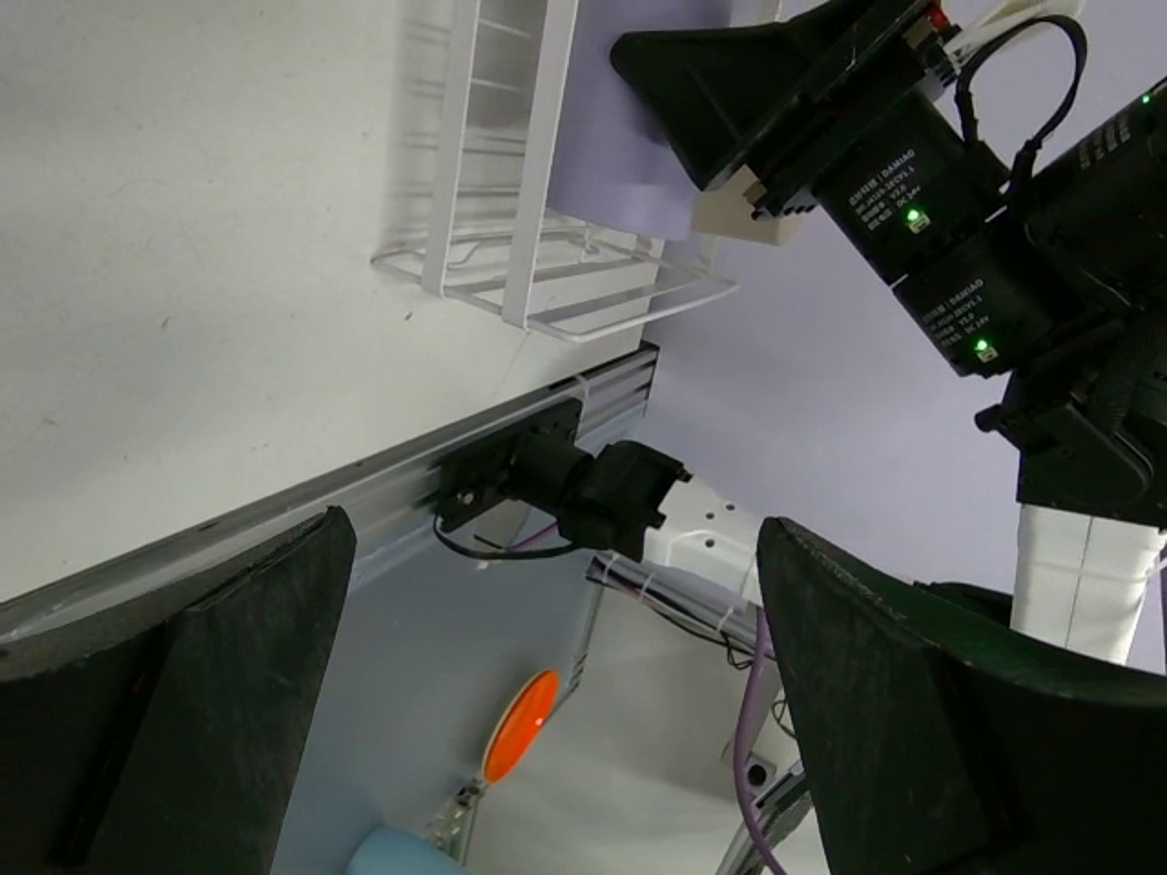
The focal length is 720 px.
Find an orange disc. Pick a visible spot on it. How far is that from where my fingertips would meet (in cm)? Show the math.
Where the fingertips would meet: pixel (552, 527), depth ≈ 14.9 cm
Orange disc: pixel (529, 711), depth ≈ 89.3 cm
Ahead = object depth − fingertip depth = 89.3 − 14.9 = 74.4 cm
Right of the fingertips ≈ -5.8 cm
Down from the fingertips ≈ 32.1 cm
Straight-line distance = √(ahead² + right² + down²) = √(74.4² + (-5.8)² + 32.1²) = 81.2 cm
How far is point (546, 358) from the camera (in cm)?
62.5
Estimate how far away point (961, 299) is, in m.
0.280
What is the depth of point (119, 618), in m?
0.089
